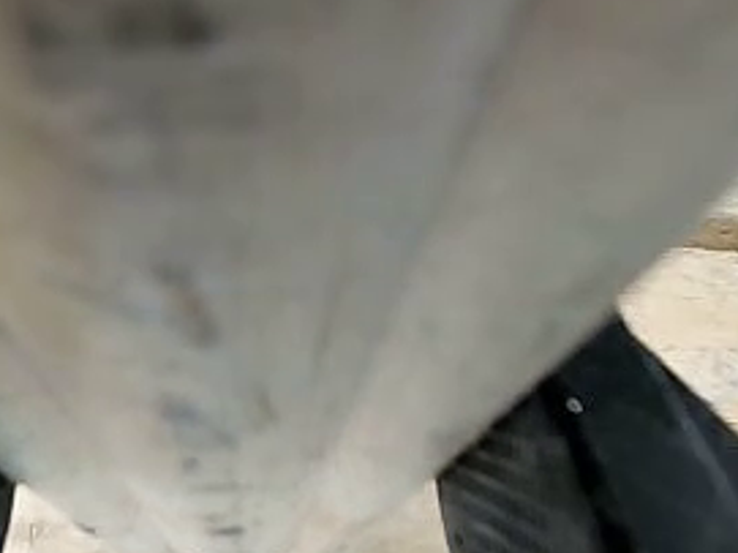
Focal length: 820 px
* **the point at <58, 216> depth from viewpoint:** 5 centimetres
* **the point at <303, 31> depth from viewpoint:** 4 centimetres
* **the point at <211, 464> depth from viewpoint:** 7 centimetres
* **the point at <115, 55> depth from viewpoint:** 4 centimetres
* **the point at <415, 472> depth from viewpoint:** 8 centimetres
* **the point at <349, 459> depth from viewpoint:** 7 centimetres
